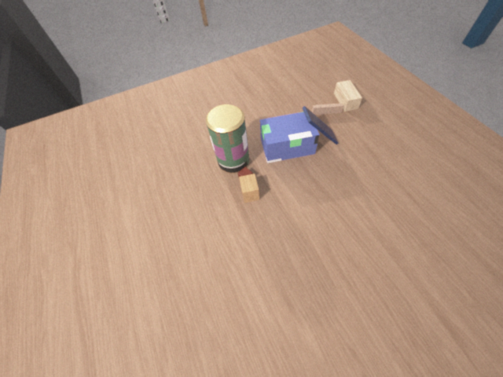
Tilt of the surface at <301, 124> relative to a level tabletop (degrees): 0
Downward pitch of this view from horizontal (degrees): 58
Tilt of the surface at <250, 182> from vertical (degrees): 90
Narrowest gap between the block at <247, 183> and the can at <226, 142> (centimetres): 3.5
